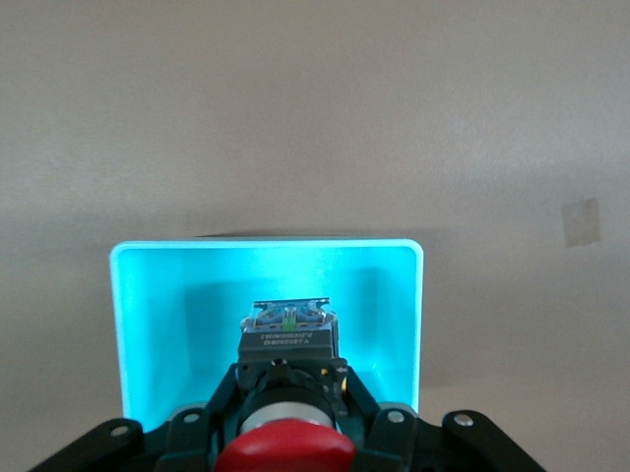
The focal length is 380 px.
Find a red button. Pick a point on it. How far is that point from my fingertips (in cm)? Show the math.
Where the fingertips would meet: pixel (294, 384), depth ≈ 16.4 cm
Red button: pixel (284, 450), depth ≈ 8.8 cm
Ahead = object depth - fingertip depth = 8.8 - 16.4 = -7.6 cm
Right of the fingertips ≈ 0.3 cm
Down from the fingertips ≈ -1.3 cm
Total distance = √(ahead² + right² + down²) = √((-7.6)² + 0.3² + (-1.3)²) = 7.7 cm
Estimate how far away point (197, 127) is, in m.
0.234
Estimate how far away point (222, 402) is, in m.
0.128
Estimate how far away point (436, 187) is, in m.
0.244
